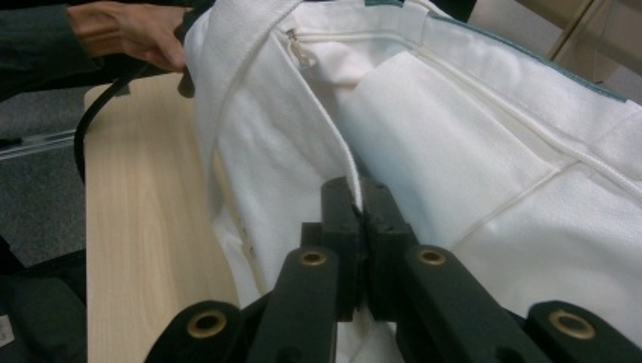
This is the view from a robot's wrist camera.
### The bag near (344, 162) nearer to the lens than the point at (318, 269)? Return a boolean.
False

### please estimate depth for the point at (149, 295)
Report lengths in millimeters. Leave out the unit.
314

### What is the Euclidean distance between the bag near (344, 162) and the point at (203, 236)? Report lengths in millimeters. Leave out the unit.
279

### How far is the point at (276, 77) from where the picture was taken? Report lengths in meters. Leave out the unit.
0.147

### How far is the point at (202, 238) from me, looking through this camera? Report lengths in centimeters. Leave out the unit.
35.3

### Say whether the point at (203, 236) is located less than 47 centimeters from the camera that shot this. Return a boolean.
True

